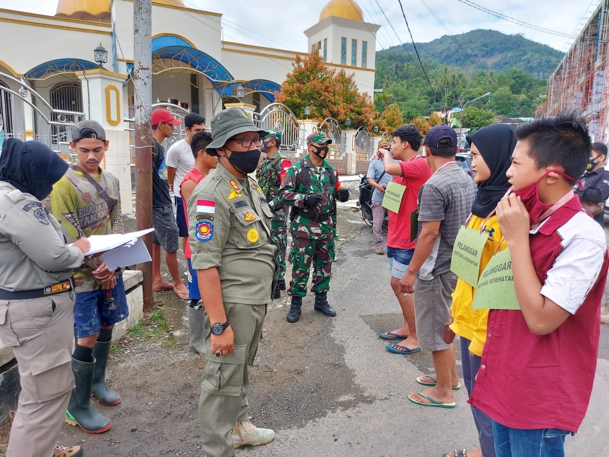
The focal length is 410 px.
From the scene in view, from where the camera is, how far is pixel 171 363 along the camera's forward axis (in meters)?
3.38

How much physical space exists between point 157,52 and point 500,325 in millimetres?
17975

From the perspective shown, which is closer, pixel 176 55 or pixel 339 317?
pixel 339 317

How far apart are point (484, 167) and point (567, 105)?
1.76ft

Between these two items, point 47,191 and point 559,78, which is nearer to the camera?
point 47,191

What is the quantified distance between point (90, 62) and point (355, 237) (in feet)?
45.1

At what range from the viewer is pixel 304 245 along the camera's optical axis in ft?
14.3

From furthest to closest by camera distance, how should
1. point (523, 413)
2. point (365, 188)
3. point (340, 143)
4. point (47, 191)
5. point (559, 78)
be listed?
1. point (559, 78)
2. point (340, 143)
3. point (365, 188)
4. point (47, 191)
5. point (523, 413)

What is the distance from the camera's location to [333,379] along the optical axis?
10.6 ft

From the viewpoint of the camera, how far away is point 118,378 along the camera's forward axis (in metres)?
3.15

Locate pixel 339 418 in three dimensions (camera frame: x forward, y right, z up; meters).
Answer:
(2.75, 0.23, -1.26)

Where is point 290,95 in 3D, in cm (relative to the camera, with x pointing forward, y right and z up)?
(1917, -67, 617)

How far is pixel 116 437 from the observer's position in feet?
8.30

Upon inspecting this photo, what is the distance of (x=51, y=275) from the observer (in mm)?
1957

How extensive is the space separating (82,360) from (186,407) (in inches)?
29.3

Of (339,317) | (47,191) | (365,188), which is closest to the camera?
(47,191)

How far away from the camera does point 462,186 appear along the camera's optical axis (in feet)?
9.26

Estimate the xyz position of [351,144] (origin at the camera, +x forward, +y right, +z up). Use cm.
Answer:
(1694, 191, 342)

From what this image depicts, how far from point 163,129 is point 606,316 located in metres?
5.27

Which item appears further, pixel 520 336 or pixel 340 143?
pixel 340 143

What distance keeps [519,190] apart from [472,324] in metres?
0.71

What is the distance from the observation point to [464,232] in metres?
1.88

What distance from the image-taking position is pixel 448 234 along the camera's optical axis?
9.23 ft
